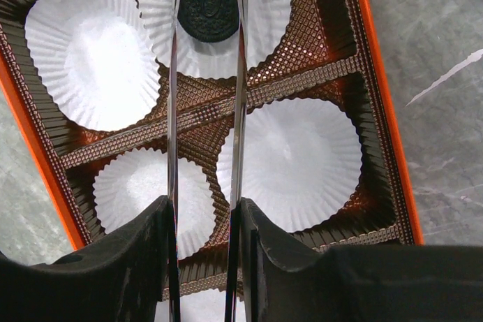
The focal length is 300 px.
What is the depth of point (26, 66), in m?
0.182
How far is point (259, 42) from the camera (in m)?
0.193
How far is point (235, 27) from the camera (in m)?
0.194
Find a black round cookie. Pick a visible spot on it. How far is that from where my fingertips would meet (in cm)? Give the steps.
Where the fingertips would meet: pixel (207, 204), depth ≈ 14.9 cm
Black round cookie: pixel (208, 17), depth ≈ 19.6 cm
Forward = object depth − fingertip depth = 19.6 − 14.9 = 4.7 cm
Right of the fingertips ≈ -0.1 cm
Down from the fingertips ≈ -11.5 cm
Total distance = √(forward² + right² + down²) = √(4.7² + (-0.1)² + (-11.5)²) = 12.4 cm
